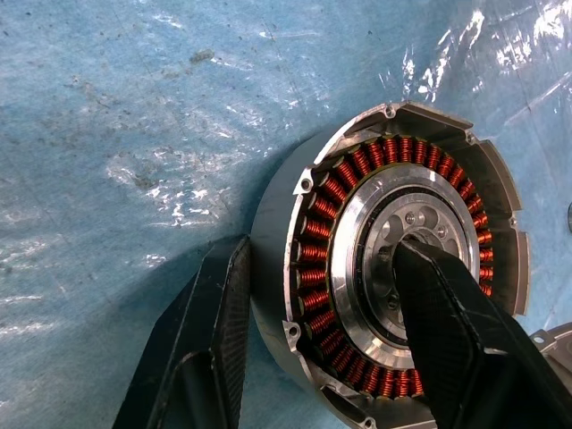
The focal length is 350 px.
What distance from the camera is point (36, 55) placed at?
0.081 m

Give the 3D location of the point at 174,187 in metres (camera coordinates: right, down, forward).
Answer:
(-0.029, -0.008, 0.097)

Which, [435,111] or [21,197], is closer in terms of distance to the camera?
[21,197]

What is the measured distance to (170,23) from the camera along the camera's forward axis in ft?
0.319

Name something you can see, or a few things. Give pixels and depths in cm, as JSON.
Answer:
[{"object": "housing", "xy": [393, 267], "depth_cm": 10.3}]

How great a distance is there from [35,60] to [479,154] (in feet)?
0.437

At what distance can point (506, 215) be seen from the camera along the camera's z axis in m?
0.126

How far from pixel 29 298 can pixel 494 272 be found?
0.145 m

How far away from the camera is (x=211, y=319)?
65 millimetres

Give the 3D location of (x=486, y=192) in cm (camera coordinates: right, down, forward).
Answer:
(7.4, -0.8, 12.6)

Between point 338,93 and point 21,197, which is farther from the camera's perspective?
point 338,93

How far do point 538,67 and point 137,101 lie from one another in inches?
9.41

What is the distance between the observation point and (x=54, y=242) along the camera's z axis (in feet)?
0.269

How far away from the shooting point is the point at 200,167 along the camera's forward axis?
0.331 feet

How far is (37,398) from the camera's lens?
0.079 meters

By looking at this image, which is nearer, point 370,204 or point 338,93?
point 370,204

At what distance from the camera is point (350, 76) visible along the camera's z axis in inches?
5.21

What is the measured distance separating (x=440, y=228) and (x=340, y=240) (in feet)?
0.125
